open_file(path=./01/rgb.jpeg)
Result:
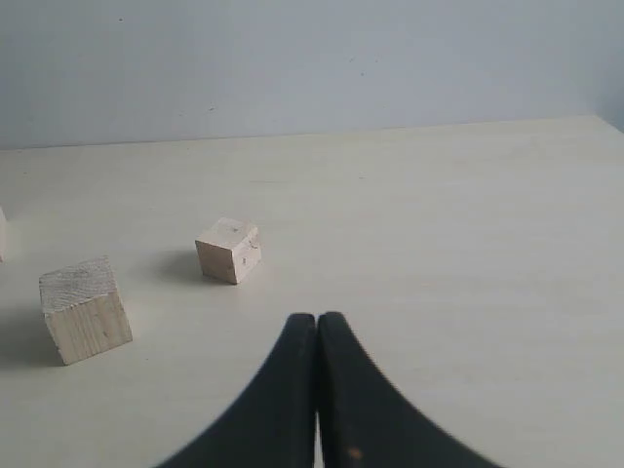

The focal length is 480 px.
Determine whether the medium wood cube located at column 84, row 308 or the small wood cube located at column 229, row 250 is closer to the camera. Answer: the medium wood cube
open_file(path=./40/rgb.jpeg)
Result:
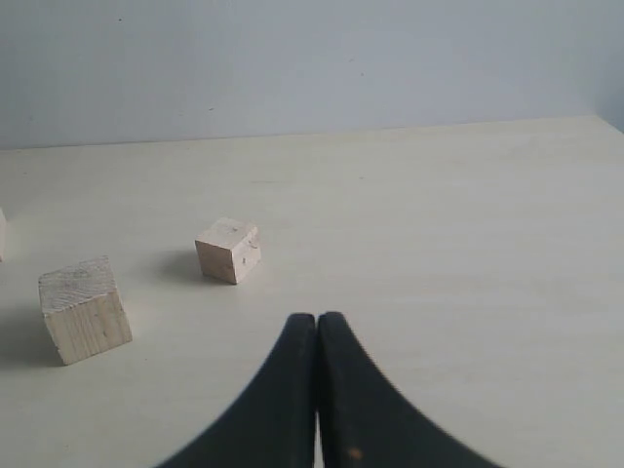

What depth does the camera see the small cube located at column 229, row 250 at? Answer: 400 millimetres
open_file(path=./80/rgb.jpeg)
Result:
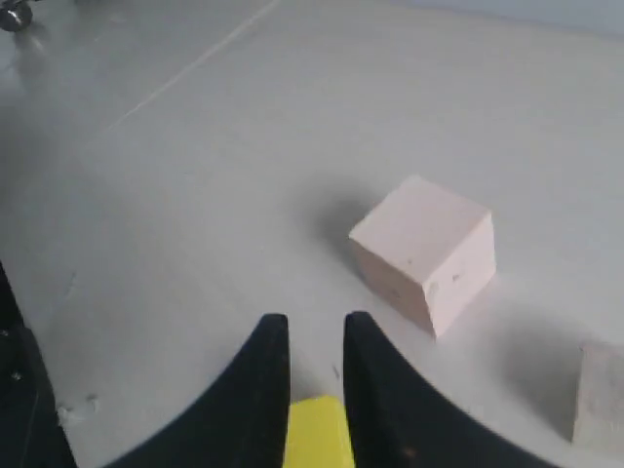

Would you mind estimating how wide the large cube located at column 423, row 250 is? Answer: 114 millimetres
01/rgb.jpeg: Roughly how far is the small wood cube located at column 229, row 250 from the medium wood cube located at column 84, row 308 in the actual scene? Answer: 115 millimetres
